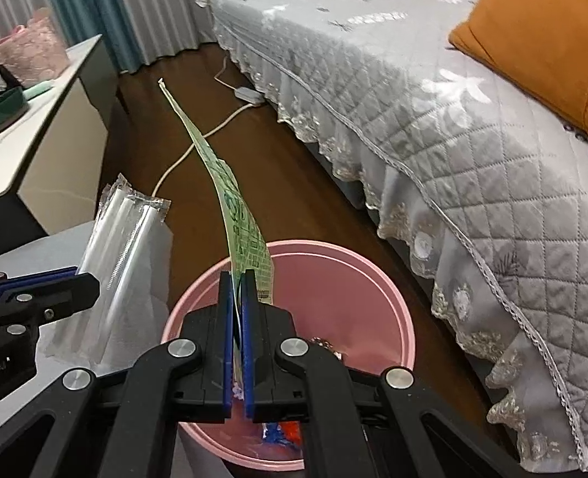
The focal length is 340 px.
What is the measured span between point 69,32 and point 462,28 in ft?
6.940

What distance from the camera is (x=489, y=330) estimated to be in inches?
14.05

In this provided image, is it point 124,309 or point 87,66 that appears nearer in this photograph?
point 124,309

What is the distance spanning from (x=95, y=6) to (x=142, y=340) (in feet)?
6.786

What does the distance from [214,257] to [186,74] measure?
51.07 inches

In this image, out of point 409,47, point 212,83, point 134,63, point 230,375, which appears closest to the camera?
point 230,375

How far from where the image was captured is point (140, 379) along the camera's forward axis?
66mm

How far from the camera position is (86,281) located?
140 mm

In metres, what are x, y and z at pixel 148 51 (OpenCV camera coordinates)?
(-0.896, -1.189, 1.762)

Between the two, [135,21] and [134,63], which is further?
[134,63]

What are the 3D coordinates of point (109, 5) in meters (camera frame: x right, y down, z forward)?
(-1.039, -1.363, 1.410)

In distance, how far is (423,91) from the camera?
0.339 metres

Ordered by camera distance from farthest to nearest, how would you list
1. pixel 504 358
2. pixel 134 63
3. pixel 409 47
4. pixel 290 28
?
pixel 134 63, pixel 290 28, pixel 409 47, pixel 504 358

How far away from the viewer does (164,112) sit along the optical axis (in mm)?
1292

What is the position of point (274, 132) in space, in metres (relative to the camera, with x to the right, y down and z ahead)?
(-0.058, -0.337, 1.043)

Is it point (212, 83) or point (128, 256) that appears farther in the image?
point (212, 83)

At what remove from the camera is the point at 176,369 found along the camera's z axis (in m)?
0.072

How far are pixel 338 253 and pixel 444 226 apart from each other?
0.141 meters

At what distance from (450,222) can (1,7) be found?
8.020 ft

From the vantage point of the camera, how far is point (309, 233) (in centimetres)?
76.1

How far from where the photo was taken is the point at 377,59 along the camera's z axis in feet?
1.309

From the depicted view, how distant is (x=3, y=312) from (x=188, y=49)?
2268 millimetres

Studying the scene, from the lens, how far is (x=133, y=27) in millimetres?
1596
